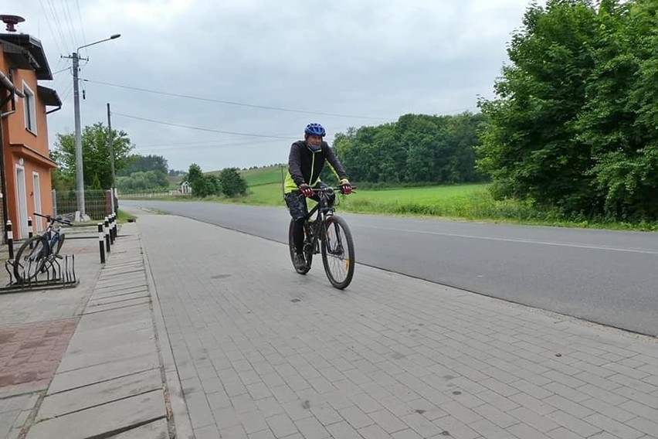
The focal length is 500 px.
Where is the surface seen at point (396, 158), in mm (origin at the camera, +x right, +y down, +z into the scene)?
(10775, -9666, 79062)

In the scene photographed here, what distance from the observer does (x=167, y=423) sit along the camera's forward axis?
121 inches

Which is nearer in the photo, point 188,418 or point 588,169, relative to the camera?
point 188,418

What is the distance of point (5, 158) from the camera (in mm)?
14758

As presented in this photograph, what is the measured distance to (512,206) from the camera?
2022 centimetres

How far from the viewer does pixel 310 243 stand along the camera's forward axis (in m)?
7.25

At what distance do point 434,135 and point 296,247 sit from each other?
2916 inches

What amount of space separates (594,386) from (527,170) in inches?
635

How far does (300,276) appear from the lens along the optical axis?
7.68m

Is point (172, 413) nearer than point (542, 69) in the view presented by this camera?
Yes

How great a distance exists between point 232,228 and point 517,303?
14.6 metres

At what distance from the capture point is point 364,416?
301 centimetres

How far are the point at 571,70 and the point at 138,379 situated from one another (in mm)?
17965

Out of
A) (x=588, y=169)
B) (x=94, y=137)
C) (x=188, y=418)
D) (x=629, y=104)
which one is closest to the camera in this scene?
(x=188, y=418)

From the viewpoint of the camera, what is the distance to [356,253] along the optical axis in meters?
10.3

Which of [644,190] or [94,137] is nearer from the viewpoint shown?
[644,190]

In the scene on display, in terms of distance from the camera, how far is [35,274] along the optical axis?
8031 mm

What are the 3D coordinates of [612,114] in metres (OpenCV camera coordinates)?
(9.08, -3.35, 15.87)

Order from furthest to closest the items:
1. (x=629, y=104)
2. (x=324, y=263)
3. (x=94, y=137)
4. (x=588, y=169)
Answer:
(x=94, y=137), (x=588, y=169), (x=629, y=104), (x=324, y=263)

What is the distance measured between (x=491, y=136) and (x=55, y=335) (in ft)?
57.8

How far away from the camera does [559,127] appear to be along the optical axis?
17.8m

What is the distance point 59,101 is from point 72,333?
2017cm

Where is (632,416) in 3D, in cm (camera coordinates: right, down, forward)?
(175, 113, 285)
